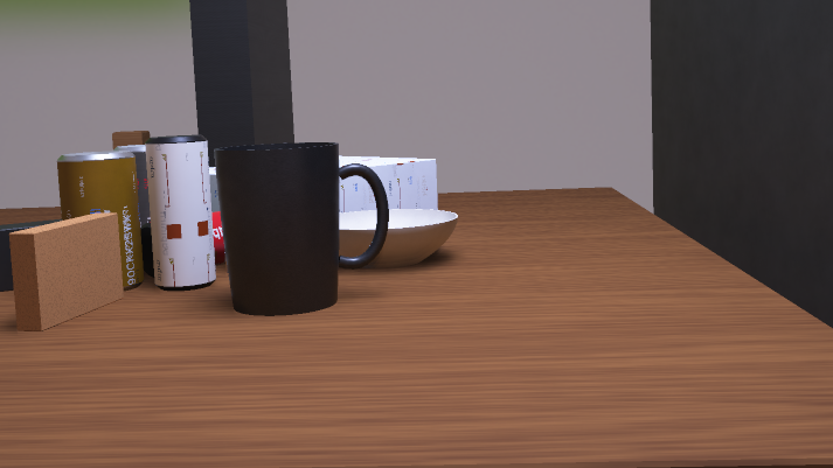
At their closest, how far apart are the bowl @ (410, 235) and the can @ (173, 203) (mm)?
94
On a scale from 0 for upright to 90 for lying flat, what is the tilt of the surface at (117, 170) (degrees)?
0
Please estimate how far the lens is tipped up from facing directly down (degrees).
81
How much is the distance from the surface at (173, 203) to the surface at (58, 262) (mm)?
121
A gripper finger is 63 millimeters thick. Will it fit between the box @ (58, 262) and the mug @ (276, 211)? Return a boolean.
true
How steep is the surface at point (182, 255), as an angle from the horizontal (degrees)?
90
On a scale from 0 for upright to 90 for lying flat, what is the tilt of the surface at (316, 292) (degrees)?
5
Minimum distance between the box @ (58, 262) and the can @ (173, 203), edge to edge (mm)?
34
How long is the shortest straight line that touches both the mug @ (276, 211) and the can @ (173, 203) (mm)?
61
